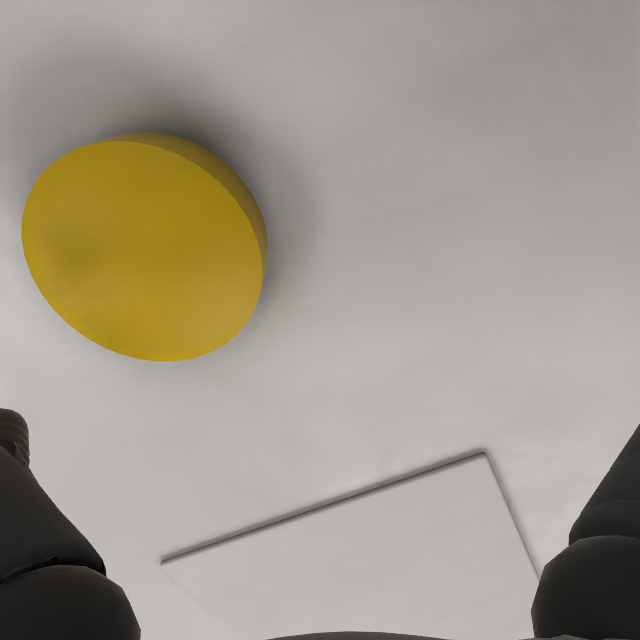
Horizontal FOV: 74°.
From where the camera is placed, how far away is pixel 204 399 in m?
0.195

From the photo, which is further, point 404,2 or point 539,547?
point 539,547

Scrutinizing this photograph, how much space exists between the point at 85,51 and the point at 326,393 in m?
0.151

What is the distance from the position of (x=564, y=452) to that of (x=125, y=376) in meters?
0.216

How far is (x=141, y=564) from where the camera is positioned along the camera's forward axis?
0.845 ft

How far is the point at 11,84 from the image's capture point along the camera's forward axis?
13.2 centimetres

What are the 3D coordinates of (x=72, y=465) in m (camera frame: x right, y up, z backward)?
(-0.125, -0.073, -0.215)

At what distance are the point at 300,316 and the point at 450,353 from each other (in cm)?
6.7

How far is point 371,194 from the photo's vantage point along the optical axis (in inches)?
5.92

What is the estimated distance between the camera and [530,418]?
8.06 inches

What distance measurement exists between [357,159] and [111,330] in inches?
4.03

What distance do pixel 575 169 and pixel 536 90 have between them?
0.102 feet

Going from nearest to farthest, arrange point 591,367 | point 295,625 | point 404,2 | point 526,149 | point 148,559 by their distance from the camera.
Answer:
point 404,2 → point 526,149 → point 591,367 → point 148,559 → point 295,625

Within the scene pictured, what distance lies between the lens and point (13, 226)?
154mm

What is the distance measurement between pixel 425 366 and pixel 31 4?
18.3cm

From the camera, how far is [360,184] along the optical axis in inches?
5.85

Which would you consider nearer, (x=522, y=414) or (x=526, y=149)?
(x=526, y=149)

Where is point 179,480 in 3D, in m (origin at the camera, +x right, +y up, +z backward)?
(-0.073, -0.084, -0.222)

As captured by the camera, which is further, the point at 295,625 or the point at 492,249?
the point at 295,625

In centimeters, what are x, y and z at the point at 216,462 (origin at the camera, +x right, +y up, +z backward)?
(-5.2, -7.2, -21.5)

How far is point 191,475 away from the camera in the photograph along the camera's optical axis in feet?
0.721

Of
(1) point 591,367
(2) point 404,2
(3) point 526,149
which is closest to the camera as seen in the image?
(2) point 404,2

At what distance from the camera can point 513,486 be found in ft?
0.750
